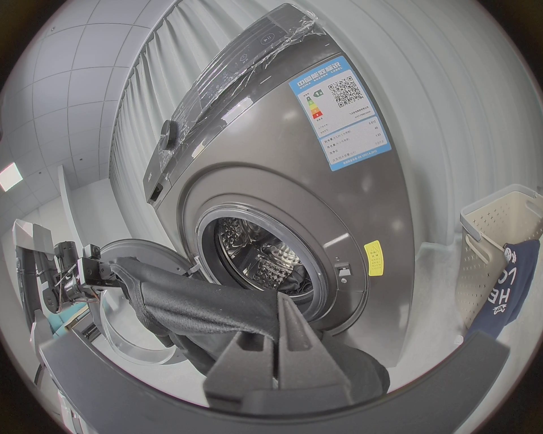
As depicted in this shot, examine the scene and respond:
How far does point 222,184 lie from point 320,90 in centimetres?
19.2

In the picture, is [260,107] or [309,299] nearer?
[260,107]

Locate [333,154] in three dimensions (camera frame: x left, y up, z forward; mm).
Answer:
(-63, 65, 139)

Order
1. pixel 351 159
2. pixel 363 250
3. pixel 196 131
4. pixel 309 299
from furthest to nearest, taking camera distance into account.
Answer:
pixel 309 299
pixel 196 131
pixel 363 250
pixel 351 159

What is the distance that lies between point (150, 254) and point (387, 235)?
0.503m

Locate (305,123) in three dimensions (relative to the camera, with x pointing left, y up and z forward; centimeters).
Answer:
(-3.5, 10.0, 13.8)

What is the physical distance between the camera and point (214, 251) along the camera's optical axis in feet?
1.293

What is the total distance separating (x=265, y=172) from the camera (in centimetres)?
18.7

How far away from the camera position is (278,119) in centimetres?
14.7

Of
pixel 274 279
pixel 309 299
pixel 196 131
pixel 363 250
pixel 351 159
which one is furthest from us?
pixel 274 279

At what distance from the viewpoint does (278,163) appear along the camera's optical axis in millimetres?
171

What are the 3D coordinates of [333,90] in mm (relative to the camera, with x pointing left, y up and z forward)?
(-61, 127, 111)

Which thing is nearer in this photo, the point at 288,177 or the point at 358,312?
the point at 288,177

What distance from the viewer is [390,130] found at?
0.348 feet

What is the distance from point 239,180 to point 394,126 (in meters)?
0.205

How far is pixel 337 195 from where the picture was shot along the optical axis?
15.5 centimetres

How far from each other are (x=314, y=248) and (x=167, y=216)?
39.4cm

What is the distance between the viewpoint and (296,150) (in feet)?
0.506

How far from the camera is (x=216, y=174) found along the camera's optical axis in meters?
0.230

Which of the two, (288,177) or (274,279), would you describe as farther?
(274,279)

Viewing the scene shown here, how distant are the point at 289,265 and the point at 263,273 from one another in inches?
4.51

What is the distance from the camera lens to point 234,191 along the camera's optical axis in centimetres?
23.1

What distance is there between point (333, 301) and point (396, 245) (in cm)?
14.8
